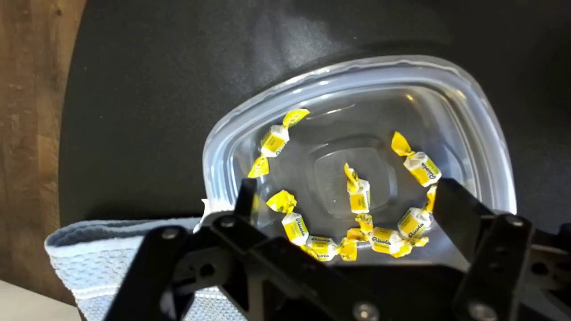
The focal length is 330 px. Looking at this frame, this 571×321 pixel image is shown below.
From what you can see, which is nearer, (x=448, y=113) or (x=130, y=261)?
(x=448, y=113)

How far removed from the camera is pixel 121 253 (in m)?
0.28

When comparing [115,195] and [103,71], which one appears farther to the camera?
[115,195]

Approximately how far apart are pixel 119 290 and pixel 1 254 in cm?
193.2

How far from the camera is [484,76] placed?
8.11 inches

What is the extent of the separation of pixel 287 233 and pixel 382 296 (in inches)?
7.02

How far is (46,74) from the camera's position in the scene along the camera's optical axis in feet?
3.67

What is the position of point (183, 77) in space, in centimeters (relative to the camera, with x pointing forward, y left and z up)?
(24.1, 7.6, 6.2)

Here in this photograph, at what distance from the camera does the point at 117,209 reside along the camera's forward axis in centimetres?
29.7

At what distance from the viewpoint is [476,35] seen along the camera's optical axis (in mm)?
199

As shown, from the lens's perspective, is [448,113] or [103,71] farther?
[103,71]

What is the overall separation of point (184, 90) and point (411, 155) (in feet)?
0.56

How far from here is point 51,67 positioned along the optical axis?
1.11 m

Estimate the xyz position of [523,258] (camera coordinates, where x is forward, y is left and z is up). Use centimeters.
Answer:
(9.0, -6.5, -2.7)

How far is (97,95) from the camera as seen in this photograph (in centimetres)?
25.8

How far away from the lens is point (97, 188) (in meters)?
0.29

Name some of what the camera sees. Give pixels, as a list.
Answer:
- clear container (388, 73)

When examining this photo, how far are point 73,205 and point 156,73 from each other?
0.525 feet
